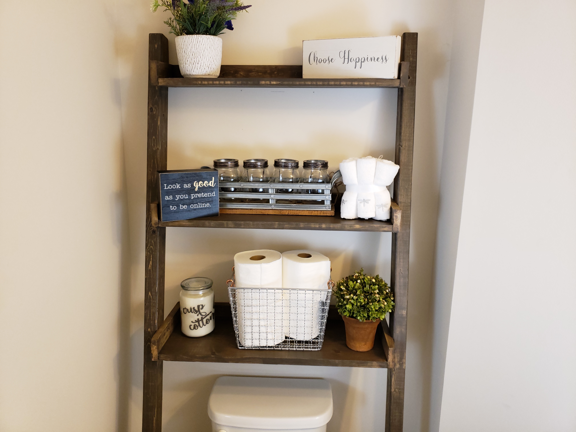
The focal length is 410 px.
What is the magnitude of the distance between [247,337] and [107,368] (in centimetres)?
47

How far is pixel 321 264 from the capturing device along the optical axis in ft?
3.81

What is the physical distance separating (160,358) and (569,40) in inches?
53.1

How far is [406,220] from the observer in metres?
1.12

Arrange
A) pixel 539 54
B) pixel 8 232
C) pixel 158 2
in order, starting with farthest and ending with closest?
pixel 158 2 > pixel 539 54 > pixel 8 232

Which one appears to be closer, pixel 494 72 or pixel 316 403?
pixel 494 72

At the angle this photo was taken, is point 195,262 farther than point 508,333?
Yes

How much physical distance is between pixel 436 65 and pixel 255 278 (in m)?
0.84

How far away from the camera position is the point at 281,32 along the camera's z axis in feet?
4.10

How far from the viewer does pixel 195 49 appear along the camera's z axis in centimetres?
109

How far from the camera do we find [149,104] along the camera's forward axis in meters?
1.16

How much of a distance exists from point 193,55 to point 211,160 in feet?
1.12

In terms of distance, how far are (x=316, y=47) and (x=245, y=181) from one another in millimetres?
424

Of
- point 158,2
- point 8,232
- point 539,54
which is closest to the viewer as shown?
point 8,232

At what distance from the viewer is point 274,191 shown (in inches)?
46.1

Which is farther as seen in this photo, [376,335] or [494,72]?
[376,335]

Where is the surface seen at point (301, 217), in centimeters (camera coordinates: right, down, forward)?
(4, 0, 115)

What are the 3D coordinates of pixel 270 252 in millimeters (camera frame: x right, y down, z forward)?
(-54, 109, 1226)

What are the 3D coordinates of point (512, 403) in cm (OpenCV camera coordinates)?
(63, 53, 114)

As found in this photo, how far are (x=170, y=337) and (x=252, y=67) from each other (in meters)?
0.87

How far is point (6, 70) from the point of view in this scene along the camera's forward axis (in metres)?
0.80

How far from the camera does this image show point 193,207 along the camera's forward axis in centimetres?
112

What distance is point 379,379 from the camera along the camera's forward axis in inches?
55.9
